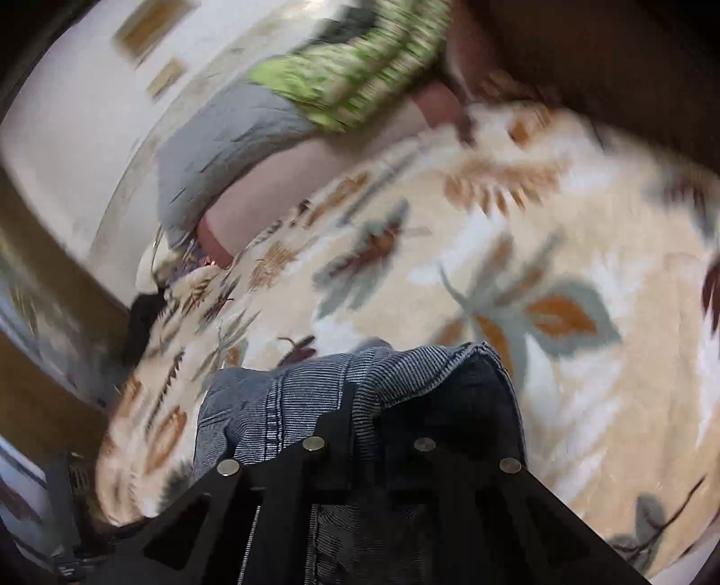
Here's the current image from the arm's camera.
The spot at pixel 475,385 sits 11.5 centimeters from the camera.
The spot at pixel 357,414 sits 10.0 centimeters from the camera.
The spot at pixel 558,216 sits 17.9 centimeters from the camera.
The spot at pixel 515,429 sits 10.8 centimeters from the camera.
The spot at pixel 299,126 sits 49.0 centimeters from the camera.
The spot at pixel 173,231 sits 66.3 centimeters from the camera.
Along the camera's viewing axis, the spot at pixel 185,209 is 61.9 centimeters out.
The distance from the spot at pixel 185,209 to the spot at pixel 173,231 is 9.4 centimeters.
